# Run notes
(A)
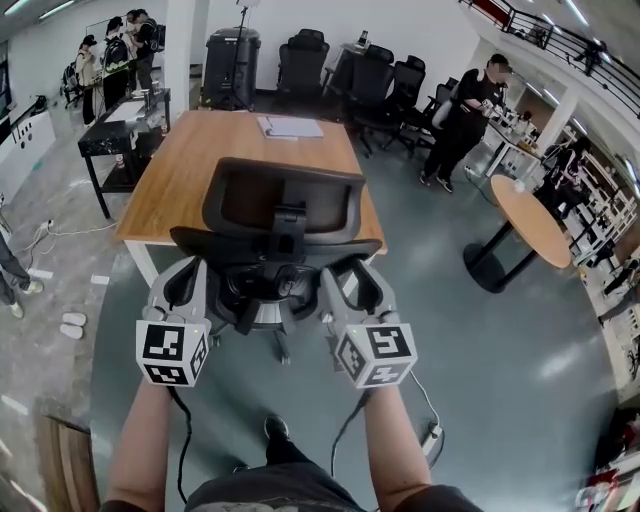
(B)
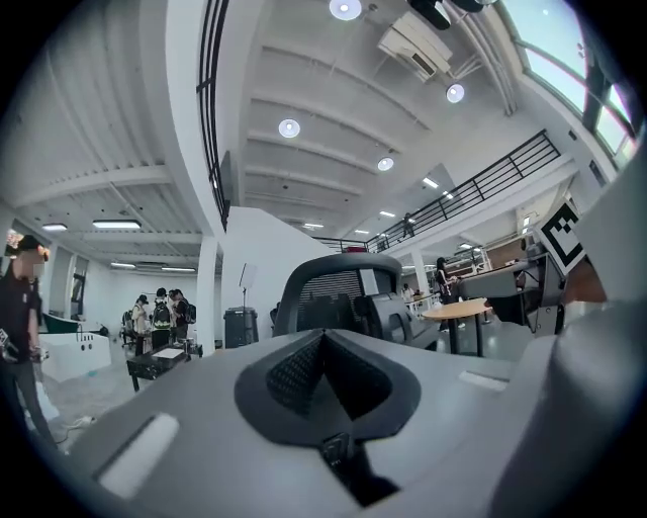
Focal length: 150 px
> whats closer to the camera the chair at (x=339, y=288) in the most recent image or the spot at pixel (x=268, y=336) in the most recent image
The nearer one is the chair at (x=339, y=288) in the most recent image.
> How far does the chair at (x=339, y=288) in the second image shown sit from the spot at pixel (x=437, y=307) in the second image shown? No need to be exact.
About 235 centimetres.
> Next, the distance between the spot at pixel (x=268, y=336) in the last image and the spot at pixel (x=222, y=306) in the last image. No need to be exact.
~120 centimetres
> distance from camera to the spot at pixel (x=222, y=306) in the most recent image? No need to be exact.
That's 288 centimetres.
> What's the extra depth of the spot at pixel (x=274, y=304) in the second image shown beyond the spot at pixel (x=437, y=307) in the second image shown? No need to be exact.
Estimated 154 centimetres.
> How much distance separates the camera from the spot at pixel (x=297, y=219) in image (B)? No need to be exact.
Depth: 903 centimetres.
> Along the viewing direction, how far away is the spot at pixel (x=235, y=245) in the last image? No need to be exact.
Roughly 338 centimetres from the viewpoint.
